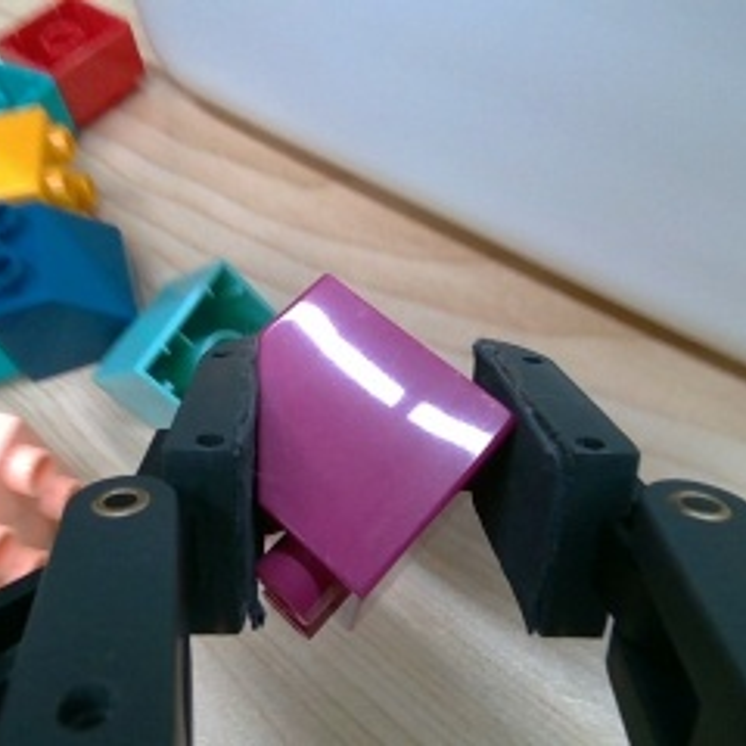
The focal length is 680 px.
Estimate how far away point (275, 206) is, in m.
0.193
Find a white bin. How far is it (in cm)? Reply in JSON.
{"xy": [595, 160], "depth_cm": 12.7}
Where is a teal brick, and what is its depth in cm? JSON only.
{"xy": [175, 349], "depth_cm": 14.3}
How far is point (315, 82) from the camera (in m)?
0.163
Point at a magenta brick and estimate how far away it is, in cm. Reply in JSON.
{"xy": [365, 452], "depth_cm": 8.9}
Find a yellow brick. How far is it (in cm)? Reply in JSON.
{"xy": [13, 160], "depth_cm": 16.6}
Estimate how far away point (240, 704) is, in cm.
12.8
